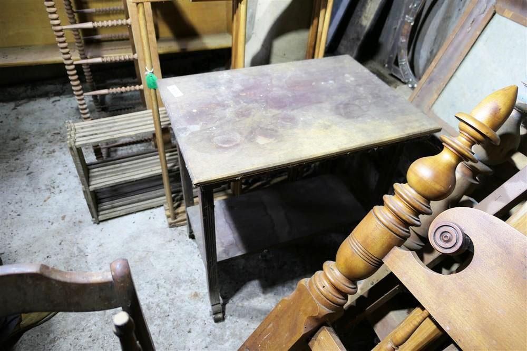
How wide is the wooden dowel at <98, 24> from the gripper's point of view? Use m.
Around 0.03 meters across.
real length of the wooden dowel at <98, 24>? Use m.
It's 0.32 meters long.
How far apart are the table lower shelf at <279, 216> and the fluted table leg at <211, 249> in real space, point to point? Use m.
I get 0.42 meters.
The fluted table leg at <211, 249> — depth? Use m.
About 1.58 meters from the camera.
